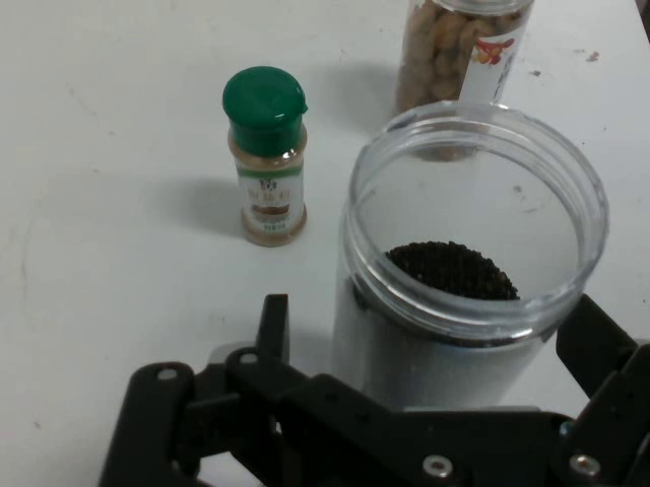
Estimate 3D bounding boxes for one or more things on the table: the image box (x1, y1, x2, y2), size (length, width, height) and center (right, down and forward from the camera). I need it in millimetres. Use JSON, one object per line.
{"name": "green-capped spice bottle", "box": [222, 67, 307, 247], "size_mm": [35, 34, 101], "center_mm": [-27, -37, 311]}

